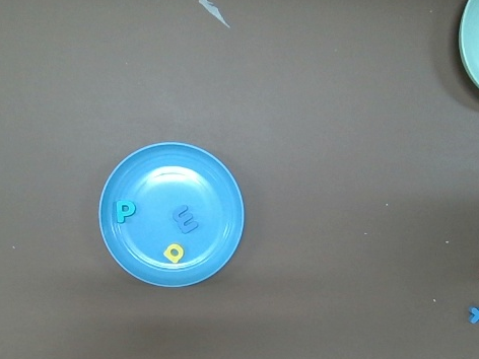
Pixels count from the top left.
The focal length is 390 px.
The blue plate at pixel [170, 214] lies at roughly 55 centimetres from the camera.
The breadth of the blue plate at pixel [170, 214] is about 20 centimetres.
